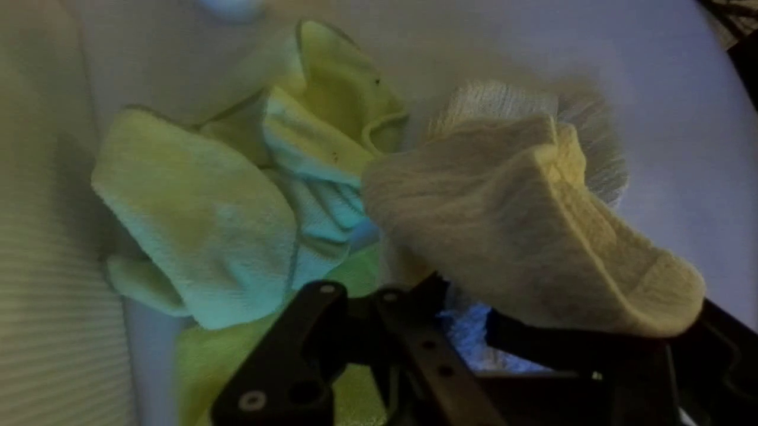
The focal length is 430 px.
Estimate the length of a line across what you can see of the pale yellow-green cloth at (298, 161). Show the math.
Actual size: about 20.4 cm
Edge pixels: (137, 241), (404, 109)
Apparent size = sqrt((404 - 137)^2 + (241 - 109)^2) = 298 px
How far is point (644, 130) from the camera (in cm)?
33.5
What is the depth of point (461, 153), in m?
0.140
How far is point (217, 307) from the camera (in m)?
0.244
